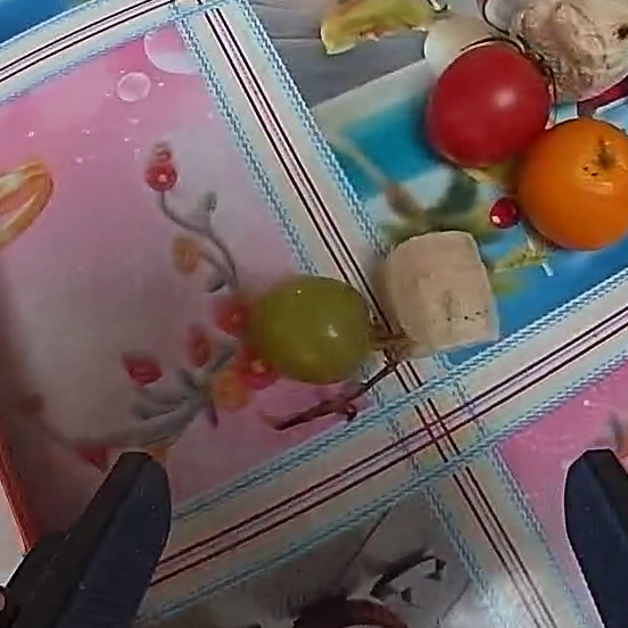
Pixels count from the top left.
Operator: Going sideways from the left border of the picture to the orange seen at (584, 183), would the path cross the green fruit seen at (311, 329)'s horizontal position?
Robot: yes
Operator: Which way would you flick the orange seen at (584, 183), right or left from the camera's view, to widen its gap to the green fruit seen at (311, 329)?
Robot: right
